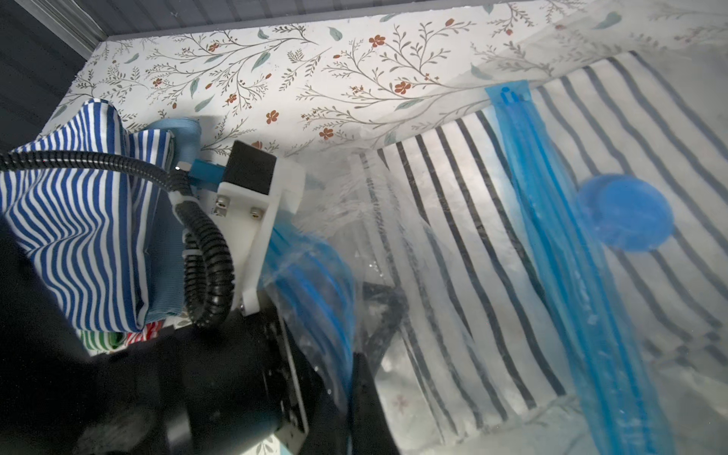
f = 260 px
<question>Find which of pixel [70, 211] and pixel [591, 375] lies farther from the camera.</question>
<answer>Pixel [70, 211].</answer>
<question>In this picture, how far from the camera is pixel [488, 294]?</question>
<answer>About 18.3 centimetres.</answer>
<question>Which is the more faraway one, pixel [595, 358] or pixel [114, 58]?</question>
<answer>Pixel [114, 58].</answer>
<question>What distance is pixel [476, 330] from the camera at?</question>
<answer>About 17.5 centimetres.</answer>
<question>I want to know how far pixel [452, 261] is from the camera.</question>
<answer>About 19.4 centimetres.</answer>
